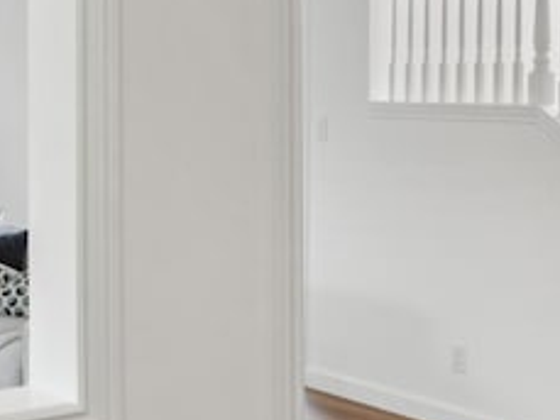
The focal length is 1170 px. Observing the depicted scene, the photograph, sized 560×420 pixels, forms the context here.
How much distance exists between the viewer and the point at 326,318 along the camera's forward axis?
5.82 meters

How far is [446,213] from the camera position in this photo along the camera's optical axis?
5.27m

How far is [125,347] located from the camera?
1953 millimetres

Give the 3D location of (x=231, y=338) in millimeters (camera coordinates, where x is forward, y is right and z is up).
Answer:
(2084, -88, -228)

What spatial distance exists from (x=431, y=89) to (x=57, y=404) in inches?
150

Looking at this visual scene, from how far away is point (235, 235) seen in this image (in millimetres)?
2082

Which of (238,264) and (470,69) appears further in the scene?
(470,69)

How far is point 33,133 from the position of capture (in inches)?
79.3

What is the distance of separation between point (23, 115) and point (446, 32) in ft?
13.5

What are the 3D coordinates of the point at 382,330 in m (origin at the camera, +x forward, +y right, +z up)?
(5.56, 0.47, -0.57)

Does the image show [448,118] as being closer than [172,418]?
No

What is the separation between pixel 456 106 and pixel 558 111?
463 millimetres

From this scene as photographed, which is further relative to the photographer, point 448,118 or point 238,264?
point 448,118

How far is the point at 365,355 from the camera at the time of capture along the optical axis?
565 cm

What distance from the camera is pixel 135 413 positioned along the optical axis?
198 cm

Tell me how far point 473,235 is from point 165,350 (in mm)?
3324

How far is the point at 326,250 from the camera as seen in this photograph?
19.1 feet

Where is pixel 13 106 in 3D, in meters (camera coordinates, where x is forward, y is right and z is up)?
(8.62, -1.99, 0.78)

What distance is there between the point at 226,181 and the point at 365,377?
3726 mm

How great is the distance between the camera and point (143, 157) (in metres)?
1.96

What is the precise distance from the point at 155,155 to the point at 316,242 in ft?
12.8
